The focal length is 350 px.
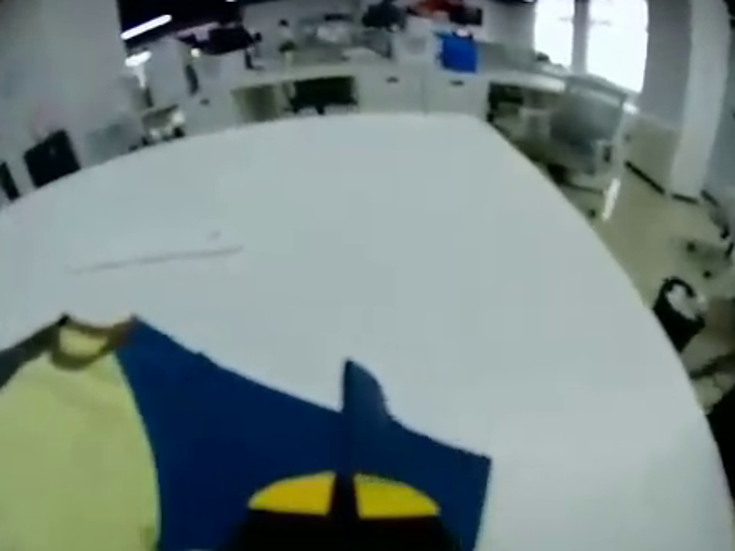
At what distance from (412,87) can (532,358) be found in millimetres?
2132

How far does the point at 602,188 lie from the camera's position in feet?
7.983

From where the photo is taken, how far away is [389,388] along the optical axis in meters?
0.235

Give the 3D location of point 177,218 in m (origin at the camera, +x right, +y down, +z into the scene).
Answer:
(-0.276, -0.090, 0.458)

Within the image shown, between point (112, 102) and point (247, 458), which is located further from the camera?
point (112, 102)

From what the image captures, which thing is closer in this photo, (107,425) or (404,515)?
(404,515)

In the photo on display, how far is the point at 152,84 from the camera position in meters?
1.794

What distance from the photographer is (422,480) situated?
172 mm

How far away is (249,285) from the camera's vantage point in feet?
1.078

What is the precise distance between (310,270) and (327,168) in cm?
27.0

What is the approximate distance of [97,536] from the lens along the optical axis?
126 mm

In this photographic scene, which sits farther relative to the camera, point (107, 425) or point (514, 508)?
point (107, 425)

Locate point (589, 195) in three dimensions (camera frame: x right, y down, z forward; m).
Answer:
(1.739, -0.667, 2.303)

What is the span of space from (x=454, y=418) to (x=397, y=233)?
226 millimetres

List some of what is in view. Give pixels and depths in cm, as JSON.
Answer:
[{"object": "blue sleeve", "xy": [272, 440], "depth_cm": 20.1}]

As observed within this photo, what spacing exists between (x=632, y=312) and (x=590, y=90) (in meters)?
2.289

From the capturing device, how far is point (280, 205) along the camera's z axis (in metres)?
0.456

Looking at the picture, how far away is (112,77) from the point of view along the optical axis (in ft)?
6.822
